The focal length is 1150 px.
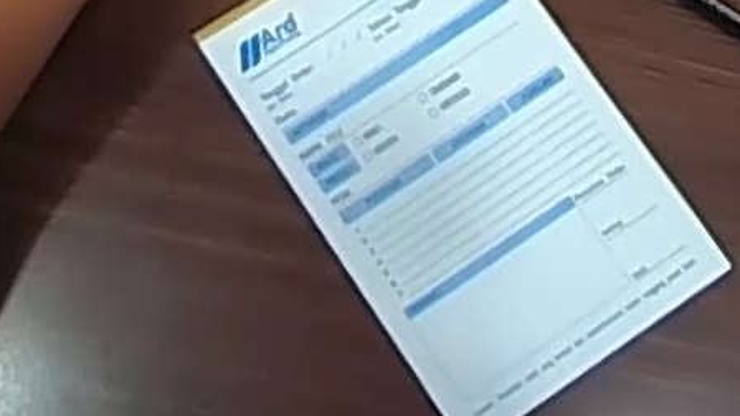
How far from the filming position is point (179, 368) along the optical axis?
0.398 m

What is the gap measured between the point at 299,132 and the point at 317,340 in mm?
71

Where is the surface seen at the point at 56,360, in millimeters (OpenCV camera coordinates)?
(-105, 51, 398)

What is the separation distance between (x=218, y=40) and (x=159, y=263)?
8.0cm

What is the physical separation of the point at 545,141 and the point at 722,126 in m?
0.063

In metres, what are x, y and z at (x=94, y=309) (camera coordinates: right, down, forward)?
(-0.094, 0.035, 0.401)

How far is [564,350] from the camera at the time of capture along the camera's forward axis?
0.374 m

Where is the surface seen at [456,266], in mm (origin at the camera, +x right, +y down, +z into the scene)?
(29, 19, 382)

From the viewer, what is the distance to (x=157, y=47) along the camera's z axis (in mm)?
405

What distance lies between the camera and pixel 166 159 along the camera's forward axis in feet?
1.331

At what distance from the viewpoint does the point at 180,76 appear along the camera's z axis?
406 mm

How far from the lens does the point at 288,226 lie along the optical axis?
0.404 metres

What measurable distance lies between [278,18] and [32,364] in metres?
0.143

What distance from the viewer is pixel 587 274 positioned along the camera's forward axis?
378 mm

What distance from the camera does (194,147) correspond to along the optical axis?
40.5 centimetres

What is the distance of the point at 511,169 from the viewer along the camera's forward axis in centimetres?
38.5

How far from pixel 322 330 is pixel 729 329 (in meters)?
0.139

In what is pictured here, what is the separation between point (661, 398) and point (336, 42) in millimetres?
164
